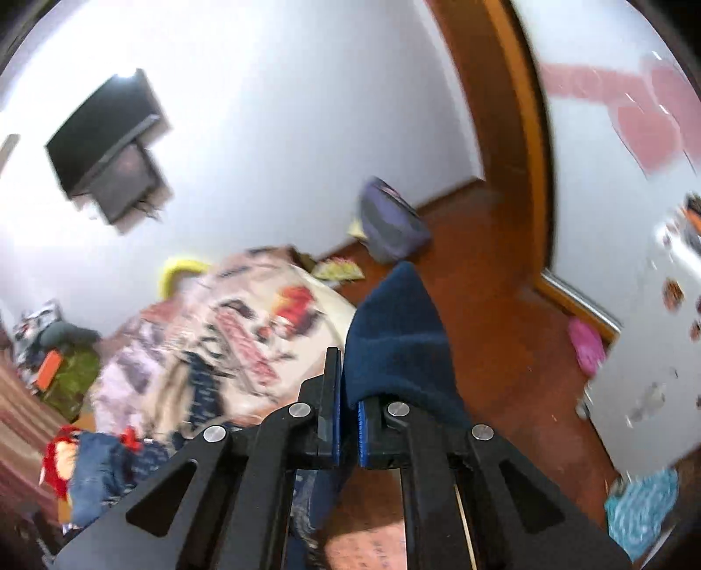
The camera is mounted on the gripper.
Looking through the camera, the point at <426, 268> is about 133 centimetres away.
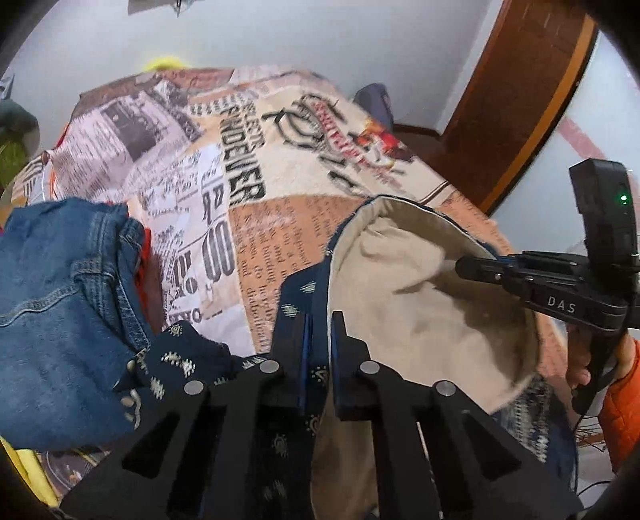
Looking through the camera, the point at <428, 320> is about 17 centimetres away.
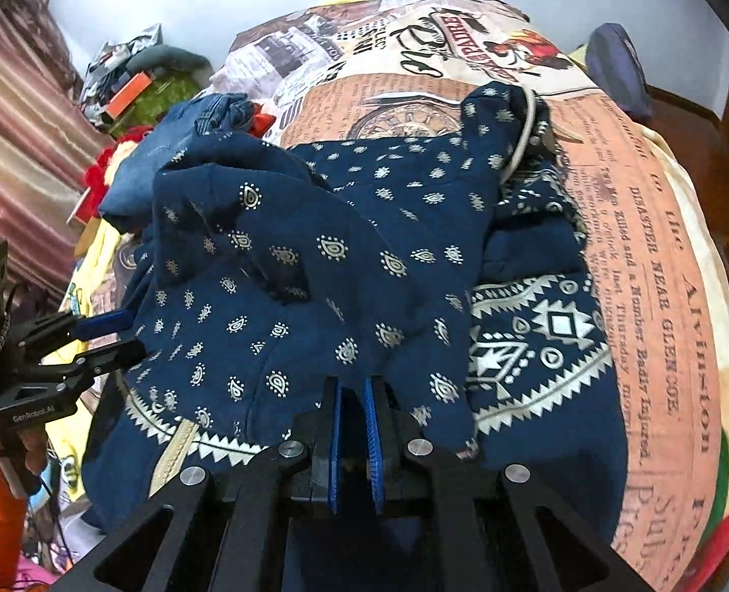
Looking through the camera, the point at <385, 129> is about 29 centimetres away.
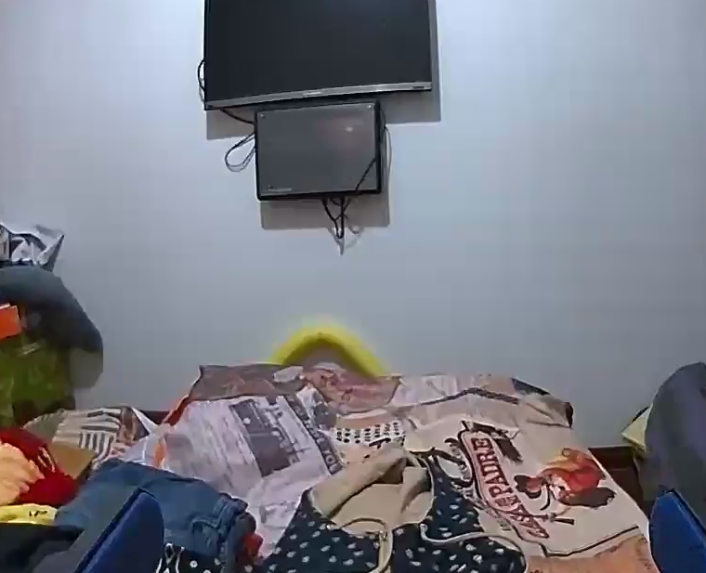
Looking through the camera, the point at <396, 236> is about 181 centimetres away.
